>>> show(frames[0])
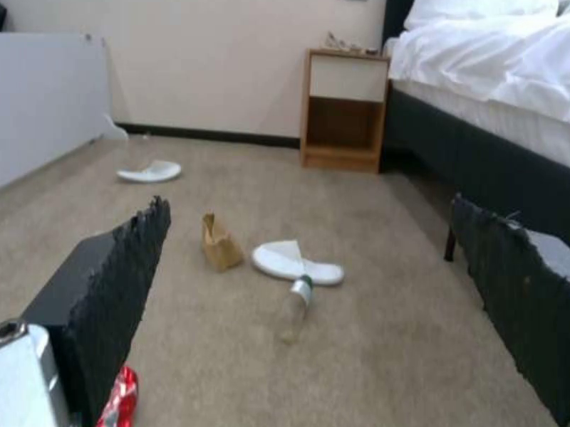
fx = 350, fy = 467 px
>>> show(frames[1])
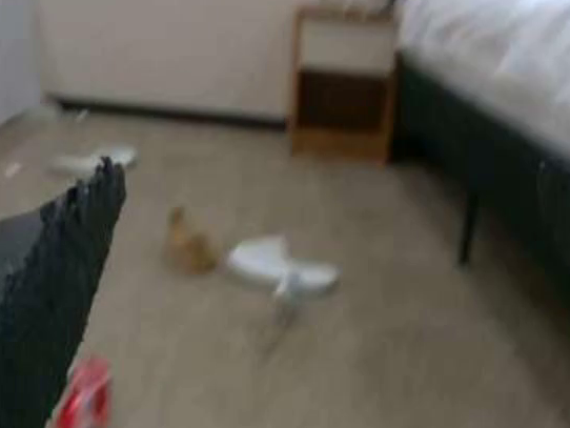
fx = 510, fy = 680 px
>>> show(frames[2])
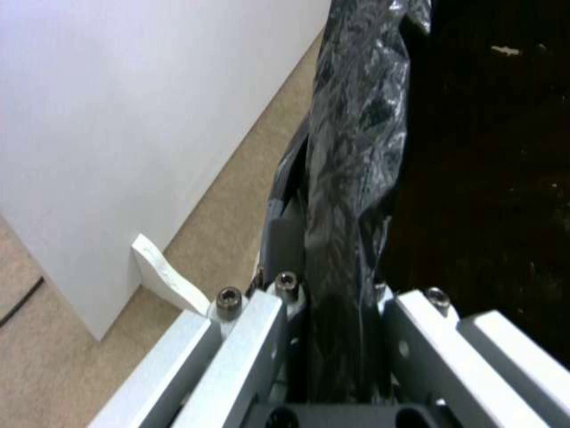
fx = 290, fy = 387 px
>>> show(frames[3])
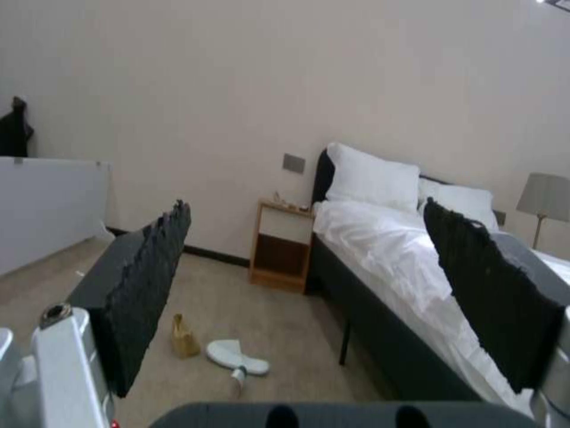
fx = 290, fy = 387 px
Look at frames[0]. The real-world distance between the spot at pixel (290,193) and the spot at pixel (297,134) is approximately 0.64 m.
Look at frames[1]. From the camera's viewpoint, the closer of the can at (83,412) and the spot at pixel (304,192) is the can at (83,412).
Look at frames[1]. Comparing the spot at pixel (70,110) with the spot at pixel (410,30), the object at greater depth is the spot at pixel (70,110).
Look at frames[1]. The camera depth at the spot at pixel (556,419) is 0.91 m.
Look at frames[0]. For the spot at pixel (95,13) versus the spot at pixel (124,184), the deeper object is the spot at pixel (95,13).
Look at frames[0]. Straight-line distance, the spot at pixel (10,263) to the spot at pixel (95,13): 1.37 m.
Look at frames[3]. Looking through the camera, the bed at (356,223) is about 1.40 m away.
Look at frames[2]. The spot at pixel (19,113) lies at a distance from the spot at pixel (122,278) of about 0.25 m.
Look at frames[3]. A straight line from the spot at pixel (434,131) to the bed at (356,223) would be 1.47 m long.
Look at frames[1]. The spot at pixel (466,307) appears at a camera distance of 1.20 m.
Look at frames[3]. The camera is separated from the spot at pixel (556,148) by 2.59 m.
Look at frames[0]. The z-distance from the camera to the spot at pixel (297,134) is 2.05 m.
